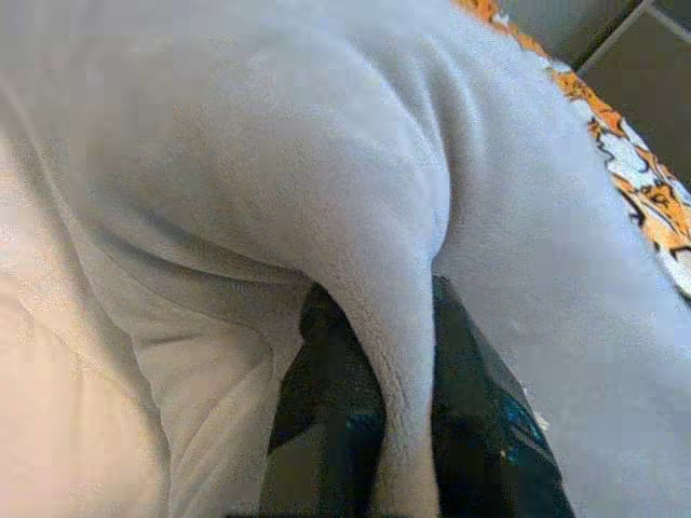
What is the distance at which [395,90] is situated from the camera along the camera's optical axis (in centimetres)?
9.7

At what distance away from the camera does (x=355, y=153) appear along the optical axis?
69 mm

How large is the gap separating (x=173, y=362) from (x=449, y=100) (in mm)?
105

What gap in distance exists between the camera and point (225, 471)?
10.8 centimetres

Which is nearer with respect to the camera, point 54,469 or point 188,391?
point 188,391

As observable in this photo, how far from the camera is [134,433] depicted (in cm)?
16.3

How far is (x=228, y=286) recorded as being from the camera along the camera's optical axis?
0.11 meters

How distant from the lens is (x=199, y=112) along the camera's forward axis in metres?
0.08

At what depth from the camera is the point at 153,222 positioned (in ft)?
0.35

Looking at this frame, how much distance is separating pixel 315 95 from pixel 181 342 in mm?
87

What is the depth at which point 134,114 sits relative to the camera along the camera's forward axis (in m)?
0.10

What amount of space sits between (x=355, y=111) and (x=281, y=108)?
13 millimetres

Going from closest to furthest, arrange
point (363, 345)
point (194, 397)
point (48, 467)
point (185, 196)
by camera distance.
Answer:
1. point (363, 345)
2. point (185, 196)
3. point (194, 397)
4. point (48, 467)

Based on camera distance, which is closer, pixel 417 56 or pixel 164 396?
pixel 417 56

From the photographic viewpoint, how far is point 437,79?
0.340ft

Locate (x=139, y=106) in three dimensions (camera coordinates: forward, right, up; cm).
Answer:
(9.5, -4.5, 3.3)

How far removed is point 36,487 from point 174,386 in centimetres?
6.7

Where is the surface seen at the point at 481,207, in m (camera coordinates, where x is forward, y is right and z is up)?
(0.106, 0.031, 0.013)

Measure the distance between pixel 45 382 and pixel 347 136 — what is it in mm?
162

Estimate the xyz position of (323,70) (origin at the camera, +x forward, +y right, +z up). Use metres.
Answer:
(0.085, -0.005, 0.036)

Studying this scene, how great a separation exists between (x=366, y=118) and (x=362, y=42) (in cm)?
3.7

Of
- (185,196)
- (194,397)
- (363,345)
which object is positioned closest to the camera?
(363,345)

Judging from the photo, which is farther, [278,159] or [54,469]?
[54,469]
